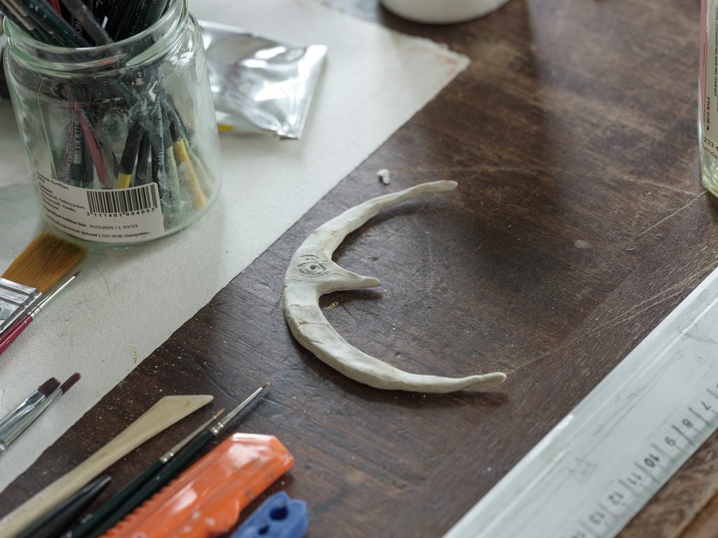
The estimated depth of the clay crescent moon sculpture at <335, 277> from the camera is 65.8 cm.
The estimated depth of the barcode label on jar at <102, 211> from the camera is 66.3 cm.
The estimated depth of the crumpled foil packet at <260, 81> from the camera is 77.9 cm.
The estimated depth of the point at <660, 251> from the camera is 66.7 cm.
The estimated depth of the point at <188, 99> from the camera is 66.7 cm.
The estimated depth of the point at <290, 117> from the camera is 76.0 cm.
